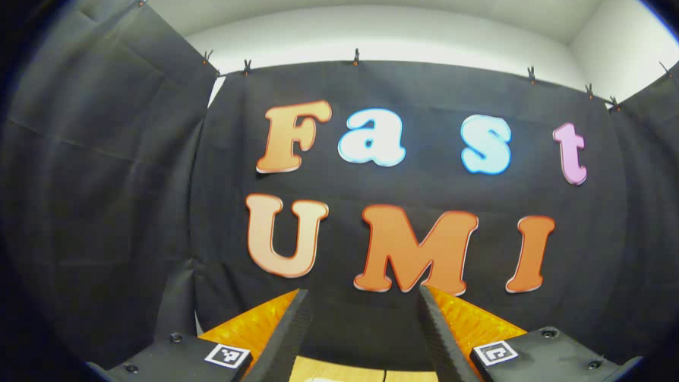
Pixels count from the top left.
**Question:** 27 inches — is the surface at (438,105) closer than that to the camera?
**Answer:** Yes.

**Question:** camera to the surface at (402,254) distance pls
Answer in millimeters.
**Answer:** Roughly 487 millimeters.

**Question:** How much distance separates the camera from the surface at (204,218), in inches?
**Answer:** Close to 25.1 inches.

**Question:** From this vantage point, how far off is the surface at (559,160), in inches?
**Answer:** 16.2 inches from the camera.

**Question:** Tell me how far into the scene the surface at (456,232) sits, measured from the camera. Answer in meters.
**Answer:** I'd estimate 0.462 meters.

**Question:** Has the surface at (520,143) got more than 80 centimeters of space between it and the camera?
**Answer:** No.

